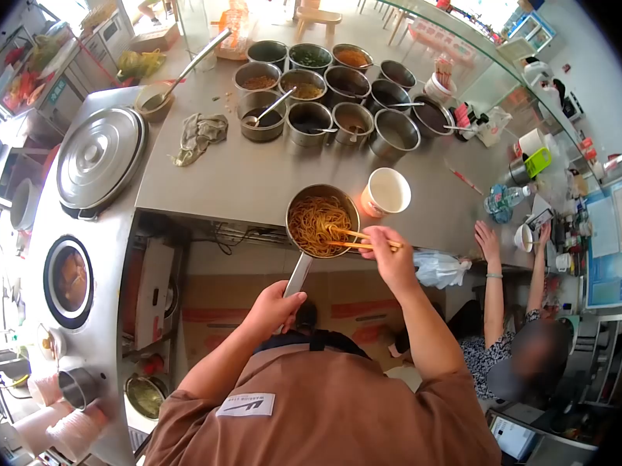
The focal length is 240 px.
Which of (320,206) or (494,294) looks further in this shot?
(494,294)

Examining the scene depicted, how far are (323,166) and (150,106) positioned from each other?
678 mm

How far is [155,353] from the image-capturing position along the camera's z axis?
104.6cm

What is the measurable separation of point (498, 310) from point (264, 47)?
1.231 metres

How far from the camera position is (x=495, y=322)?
0.631 m

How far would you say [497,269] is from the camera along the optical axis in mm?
669

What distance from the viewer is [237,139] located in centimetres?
68.7

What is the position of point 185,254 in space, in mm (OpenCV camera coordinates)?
(-713, 118, 1232)

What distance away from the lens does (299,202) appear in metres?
0.562

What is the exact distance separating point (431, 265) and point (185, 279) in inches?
50.15

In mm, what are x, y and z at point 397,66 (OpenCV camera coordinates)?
(340, -639, 720)

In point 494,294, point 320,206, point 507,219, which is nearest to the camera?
point 320,206

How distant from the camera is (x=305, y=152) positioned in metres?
0.765

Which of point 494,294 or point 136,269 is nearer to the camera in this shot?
point 494,294

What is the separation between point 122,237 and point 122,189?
0.512ft

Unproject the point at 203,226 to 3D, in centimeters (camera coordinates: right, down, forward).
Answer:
(-52.6, -3.3, 110.2)

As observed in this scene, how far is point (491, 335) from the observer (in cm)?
63.0

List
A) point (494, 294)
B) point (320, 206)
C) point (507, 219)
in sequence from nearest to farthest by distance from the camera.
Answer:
point (320, 206), point (494, 294), point (507, 219)

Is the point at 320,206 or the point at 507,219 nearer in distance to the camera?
the point at 320,206

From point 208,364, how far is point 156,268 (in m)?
0.675

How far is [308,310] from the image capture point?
1233 millimetres

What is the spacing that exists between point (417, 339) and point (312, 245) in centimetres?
29.7

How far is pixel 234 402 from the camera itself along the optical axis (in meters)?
0.236
